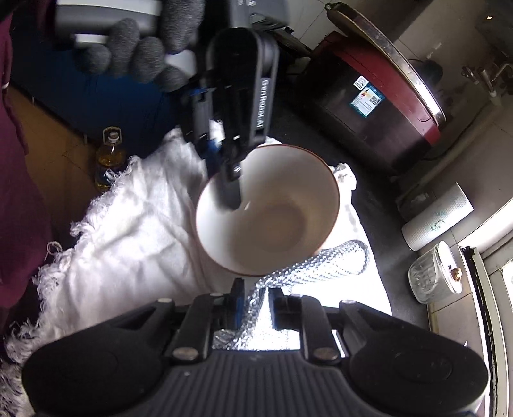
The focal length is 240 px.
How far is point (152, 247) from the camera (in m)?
0.175
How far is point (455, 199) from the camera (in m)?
0.366
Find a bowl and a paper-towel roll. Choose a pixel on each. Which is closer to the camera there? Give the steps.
Bowl: pixel (285, 216), depth ≈ 19.0 cm
Paper-towel roll: pixel (453, 206), depth ≈ 37.2 cm
Comparison: 19.0 < 37.2
Answer: bowl
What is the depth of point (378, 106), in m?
0.408
